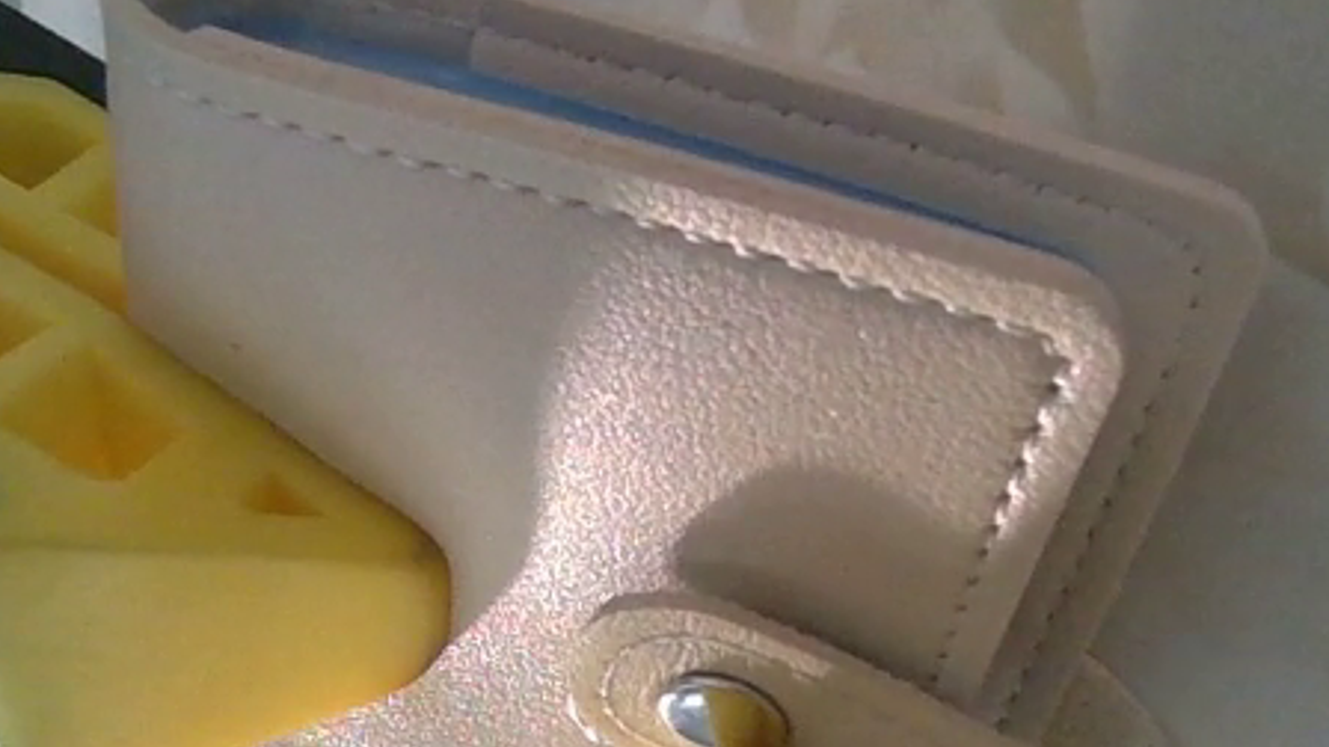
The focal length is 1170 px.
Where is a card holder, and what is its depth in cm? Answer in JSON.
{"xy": [766, 374], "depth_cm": 7.1}
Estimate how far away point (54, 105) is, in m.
0.108
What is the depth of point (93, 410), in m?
0.091
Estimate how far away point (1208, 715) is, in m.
0.091
